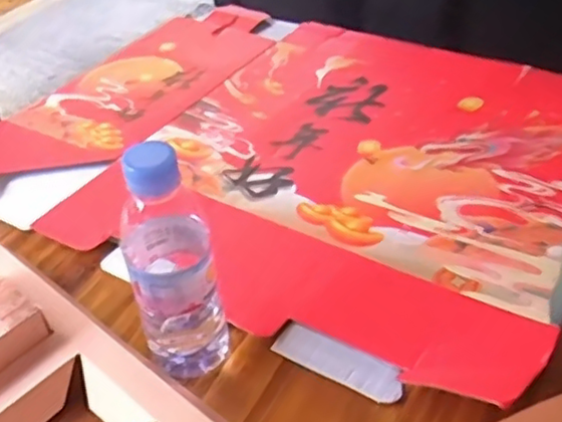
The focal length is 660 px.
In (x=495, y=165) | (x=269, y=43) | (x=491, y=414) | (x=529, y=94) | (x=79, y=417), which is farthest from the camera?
(x=269, y=43)

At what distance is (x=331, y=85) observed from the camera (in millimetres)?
790

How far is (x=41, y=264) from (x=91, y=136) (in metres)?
0.191

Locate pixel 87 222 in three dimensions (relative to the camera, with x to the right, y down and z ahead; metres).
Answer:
(-0.175, 0.010, 0.599)

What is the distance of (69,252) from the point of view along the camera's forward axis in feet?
1.937

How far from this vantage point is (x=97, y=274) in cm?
57.0

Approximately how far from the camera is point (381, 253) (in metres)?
0.563

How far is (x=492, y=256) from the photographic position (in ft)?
1.815

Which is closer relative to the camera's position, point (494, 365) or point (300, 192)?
point (494, 365)

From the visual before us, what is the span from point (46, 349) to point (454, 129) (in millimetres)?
464

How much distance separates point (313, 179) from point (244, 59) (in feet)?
0.923

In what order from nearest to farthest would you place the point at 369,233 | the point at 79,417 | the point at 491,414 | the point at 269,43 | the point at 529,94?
1. the point at 491,414
2. the point at 79,417
3. the point at 369,233
4. the point at 529,94
5. the point at 269,43

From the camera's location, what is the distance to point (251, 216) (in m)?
0.610

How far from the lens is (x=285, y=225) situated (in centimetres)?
59.7

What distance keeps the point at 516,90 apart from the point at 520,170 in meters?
0.147

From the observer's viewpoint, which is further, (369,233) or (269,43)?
(269,43)

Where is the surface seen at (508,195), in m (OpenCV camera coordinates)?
(0.210, -0.014, 0.614)

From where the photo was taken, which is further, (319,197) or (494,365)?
(319,197)

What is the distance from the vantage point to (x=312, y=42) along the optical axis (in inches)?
35.53

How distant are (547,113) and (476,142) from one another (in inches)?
3.66

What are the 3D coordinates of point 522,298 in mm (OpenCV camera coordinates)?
(185, 67, 509)

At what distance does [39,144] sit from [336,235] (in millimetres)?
354

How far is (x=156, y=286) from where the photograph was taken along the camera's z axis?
0.416 m
